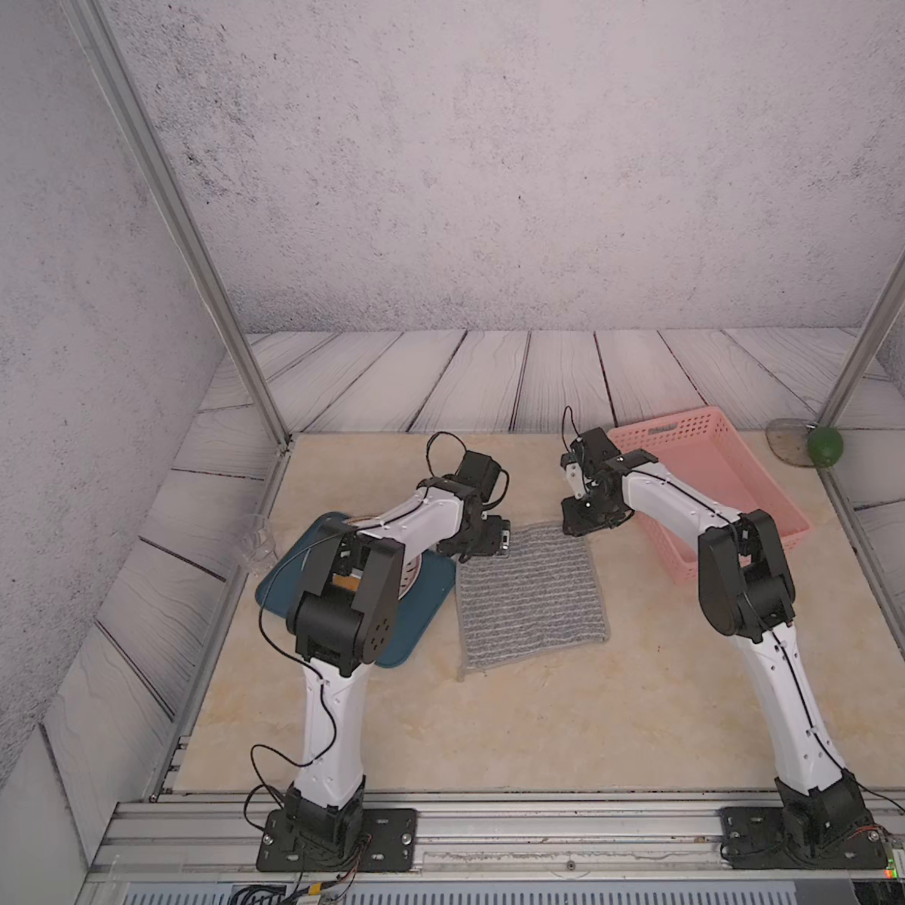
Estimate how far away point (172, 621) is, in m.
0.894
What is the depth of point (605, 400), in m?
1.209
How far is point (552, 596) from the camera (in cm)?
97.9
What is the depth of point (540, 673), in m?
0.899
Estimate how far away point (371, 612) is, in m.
0.554
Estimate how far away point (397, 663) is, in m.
0.903
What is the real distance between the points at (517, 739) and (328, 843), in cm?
28.6
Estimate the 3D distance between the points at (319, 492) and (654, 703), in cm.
73.5
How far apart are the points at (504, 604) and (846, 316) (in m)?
0.818
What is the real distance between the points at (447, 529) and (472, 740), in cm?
33.6
